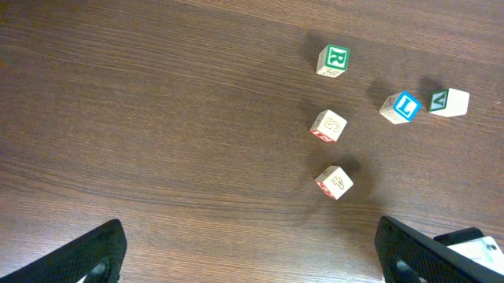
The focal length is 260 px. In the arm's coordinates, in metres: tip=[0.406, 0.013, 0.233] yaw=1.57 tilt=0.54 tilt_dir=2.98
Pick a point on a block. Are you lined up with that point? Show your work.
Block: pixel (335, 54)
Where the gripper would land: (234, 180)
Error right in the image ≈ 0.125 m
Error up in the image ≈ 0.164 m
Image right, in the arm's axes = (cos(yaw), sin(yaw)) = (cos(1.57), sin(1.57)) = (0.001, 1.000)
Image up, in the arm's axes = (-sin(yaw), cos(yaw)) = (-1.000, 0.001)
Move = error right · image right + error up · image up = 0.125 · (0.001, 1.000) + 0.164 · (-1.000, 0.001) = (-0.164, 0.125) m
Target = tip + move = (0.406, 0.013) + (-0.164, 0.125) = (0.242, 0.138) m
Distance to move = √((-0.164)² + 0.125²) = 0.206 m
Lined up (within 0.02 m)? 0.206 ≥ 0.02, so no
